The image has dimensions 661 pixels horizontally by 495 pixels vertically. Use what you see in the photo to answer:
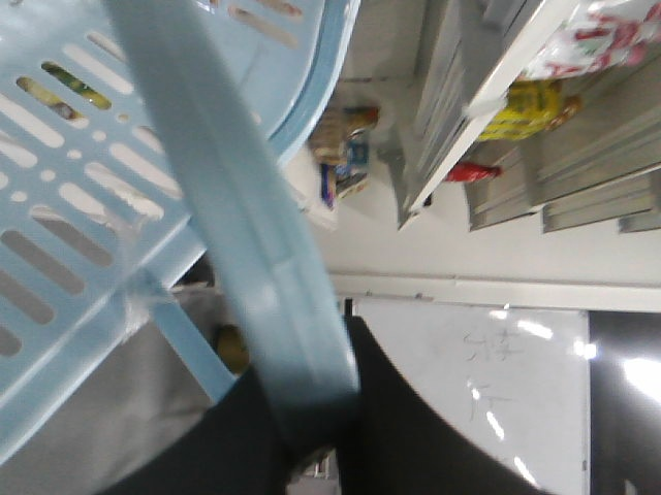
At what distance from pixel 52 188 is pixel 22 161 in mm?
18

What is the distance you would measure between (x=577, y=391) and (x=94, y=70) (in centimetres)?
206.7

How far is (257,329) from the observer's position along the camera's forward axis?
2.98 inches

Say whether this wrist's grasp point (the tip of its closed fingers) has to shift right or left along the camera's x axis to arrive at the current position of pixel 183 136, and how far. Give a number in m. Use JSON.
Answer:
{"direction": "left", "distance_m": 0.020}

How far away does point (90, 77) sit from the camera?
0.936 ft

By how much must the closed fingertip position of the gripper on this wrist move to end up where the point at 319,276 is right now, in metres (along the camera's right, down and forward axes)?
(0.000, -0.022, -0.040)

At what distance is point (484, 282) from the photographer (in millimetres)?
2397

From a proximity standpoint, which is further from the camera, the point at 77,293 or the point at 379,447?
the point at 77,293

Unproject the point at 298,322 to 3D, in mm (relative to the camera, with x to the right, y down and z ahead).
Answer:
(-3, 16, 85)

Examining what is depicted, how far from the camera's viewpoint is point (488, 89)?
407 millimetres

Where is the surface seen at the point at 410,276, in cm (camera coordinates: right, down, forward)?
(43.6, 24.0, 241.7)

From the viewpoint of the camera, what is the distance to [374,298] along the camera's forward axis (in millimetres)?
2110

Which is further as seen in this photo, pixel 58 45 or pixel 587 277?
pixel 587 277

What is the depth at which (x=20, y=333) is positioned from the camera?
18.9 cm

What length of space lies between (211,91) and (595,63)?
60.8 centimetres

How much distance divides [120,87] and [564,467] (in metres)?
2.128

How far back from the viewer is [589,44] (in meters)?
0.529

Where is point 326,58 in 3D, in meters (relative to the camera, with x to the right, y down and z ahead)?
(0.004, -0.087, 0.264)

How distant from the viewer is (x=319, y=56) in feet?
0.868

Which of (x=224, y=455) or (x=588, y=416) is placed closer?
(x=224, y=455)

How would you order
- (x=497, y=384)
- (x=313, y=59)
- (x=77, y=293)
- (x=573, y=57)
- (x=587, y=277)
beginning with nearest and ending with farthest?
(x=77, y=293)
(x=313, y=59)
(x=573, y=57)
(x=497, y=384)
(x=587, y=277)

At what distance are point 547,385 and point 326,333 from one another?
2.106 m

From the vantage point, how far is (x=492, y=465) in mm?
65

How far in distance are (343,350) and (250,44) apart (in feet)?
0.780

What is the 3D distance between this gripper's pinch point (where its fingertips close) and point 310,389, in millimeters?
41

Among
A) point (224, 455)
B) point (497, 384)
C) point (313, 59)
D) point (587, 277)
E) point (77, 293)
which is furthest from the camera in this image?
point (587, 277)

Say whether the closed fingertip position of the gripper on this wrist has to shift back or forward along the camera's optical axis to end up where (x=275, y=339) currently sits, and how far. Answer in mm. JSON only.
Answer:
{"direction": "back", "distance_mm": 36}
